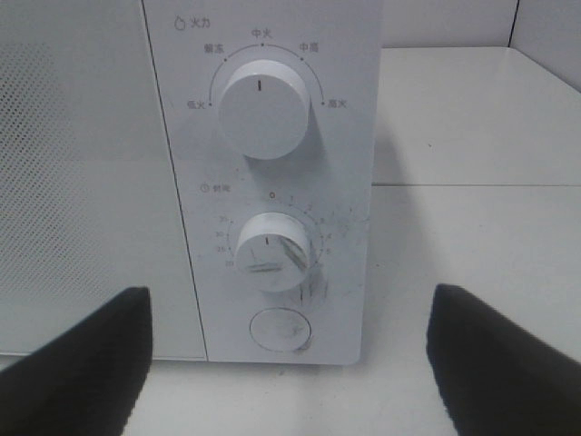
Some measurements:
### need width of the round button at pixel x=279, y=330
It measures about 3.5 centimetres.

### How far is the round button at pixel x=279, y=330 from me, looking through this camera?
Looks like 26.3 centimetres.

